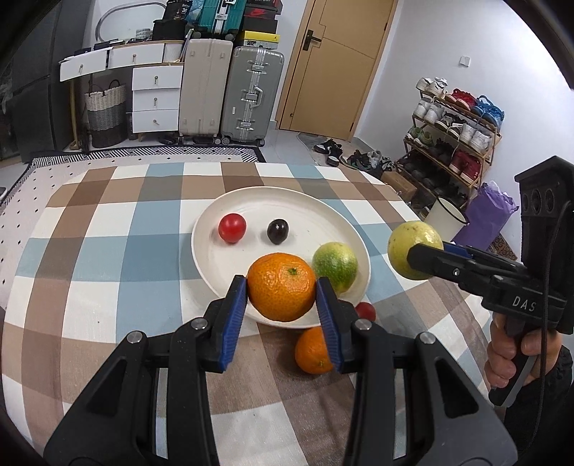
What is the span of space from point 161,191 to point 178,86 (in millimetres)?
1322

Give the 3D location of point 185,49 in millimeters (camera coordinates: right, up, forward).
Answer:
(-620, 1140, 986)

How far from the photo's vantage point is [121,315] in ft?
0.494

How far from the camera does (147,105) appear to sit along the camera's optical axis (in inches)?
45.58

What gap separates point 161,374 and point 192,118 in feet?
5.232

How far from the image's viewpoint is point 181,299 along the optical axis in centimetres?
18.4

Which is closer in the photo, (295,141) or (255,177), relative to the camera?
(255,177)

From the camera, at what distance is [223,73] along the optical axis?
1.181 metres

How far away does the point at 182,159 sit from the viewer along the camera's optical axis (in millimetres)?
1260

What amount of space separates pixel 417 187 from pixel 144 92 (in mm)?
2077

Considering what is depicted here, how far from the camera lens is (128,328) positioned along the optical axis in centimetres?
14.5

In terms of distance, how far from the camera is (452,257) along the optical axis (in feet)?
0.380

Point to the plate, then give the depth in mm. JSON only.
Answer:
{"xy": [359, 247], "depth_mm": 259}

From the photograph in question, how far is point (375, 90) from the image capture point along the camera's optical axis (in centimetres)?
207.4

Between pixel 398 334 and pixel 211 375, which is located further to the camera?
pixel 398 334

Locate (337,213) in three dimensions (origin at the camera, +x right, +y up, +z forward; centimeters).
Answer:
(7.6, 1.6, 29.4)

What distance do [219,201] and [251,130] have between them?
1432 mm

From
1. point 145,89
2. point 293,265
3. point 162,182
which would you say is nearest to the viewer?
point 293,265
